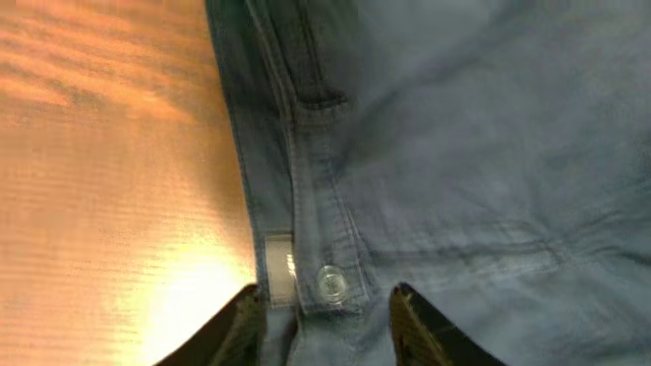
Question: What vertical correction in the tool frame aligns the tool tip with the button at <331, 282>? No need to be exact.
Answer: Down 7 centimeters

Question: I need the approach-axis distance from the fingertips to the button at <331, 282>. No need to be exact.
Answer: 8 centimeters

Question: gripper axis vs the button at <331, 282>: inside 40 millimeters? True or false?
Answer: False

